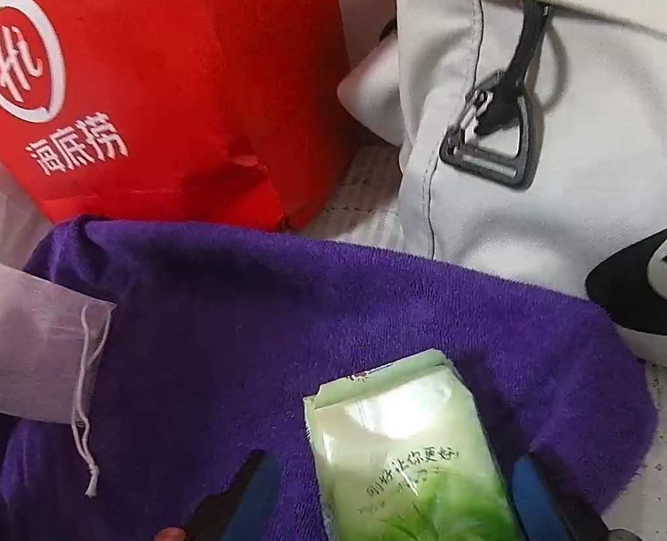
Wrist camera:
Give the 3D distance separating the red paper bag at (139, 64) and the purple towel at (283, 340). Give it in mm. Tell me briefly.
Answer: Somewhere around 134 millimeters.
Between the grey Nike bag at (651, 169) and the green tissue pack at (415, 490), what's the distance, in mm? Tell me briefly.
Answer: Roughly 122 millimeters in a straight line.
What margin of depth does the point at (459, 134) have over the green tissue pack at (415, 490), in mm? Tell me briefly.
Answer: Roughly 23 millimeters farther from the camera.
